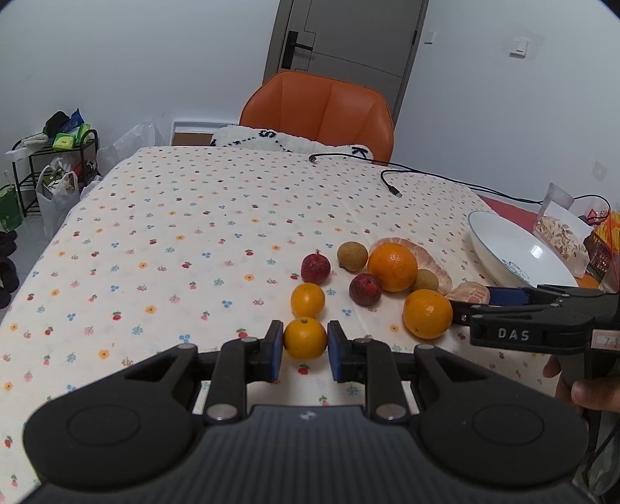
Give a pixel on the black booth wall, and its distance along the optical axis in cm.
No black booth wall in view, so I can't say.
Find an orange chair and give the pixel.
(322, 113)
What's the depth of the point at (153, 232) in this frame? Use a full sentence.
Along the camera's viewing axis, the point at (153, 232) is 24.4 cm out.
26 cm: is the small orange located at (305, 338) farther than that from the camera?
Nope
